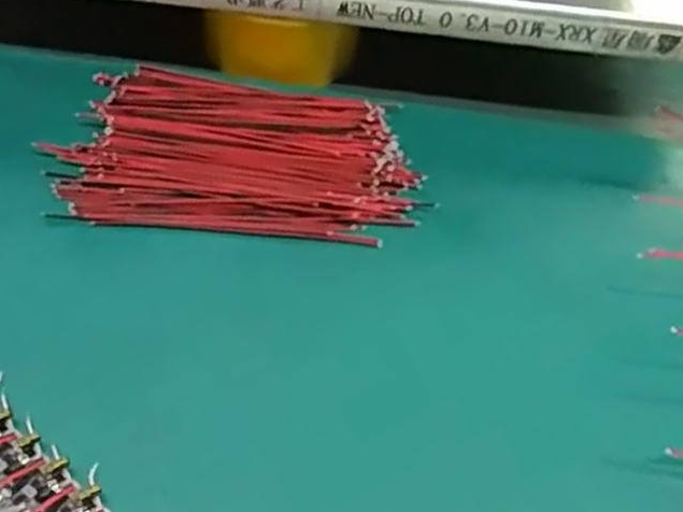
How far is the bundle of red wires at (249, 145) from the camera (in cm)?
39.5
